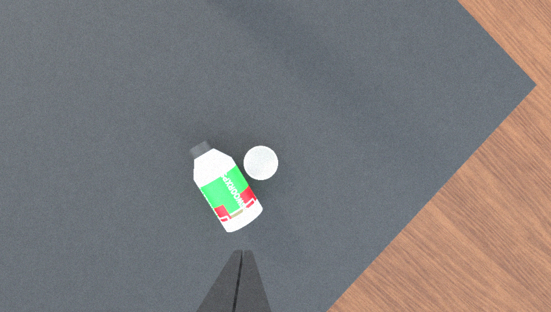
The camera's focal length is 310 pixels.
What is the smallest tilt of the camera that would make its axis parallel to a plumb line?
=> 7 deg
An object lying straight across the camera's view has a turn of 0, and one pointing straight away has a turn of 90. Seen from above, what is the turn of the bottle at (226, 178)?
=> 60 deg
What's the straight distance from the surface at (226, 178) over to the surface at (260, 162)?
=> 0.064 m
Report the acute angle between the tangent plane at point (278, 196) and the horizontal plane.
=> 0 deg
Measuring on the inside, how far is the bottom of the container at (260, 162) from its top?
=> 0.015 m
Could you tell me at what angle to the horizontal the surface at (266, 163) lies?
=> 0 deg
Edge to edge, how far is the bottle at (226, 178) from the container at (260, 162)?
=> 0.007 m
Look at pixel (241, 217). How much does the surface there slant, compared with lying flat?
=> 7 deg
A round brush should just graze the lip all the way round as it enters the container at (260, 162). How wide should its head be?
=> 0.041 m
